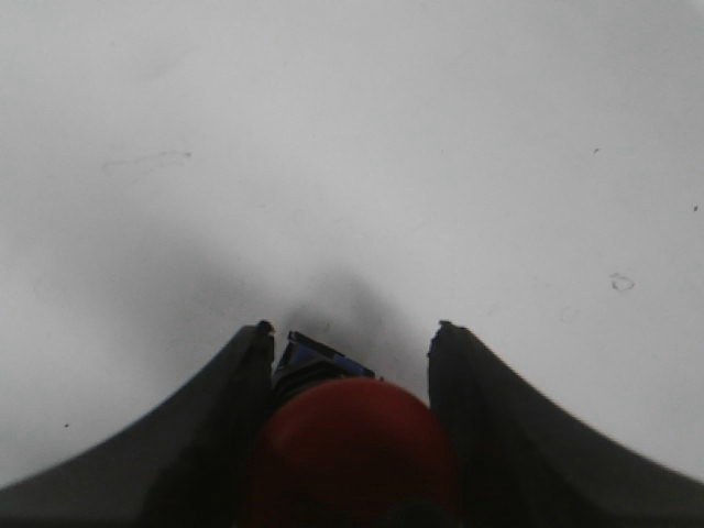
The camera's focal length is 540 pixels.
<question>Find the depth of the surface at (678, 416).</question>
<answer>About 19.5 cm</answer>
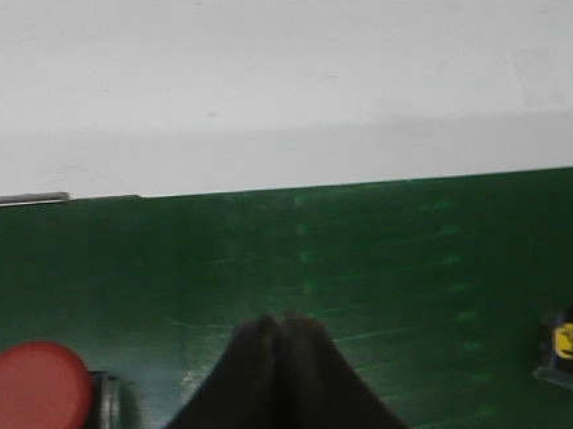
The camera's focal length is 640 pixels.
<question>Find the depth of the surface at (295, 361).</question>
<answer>About 9.9 cm</answer>
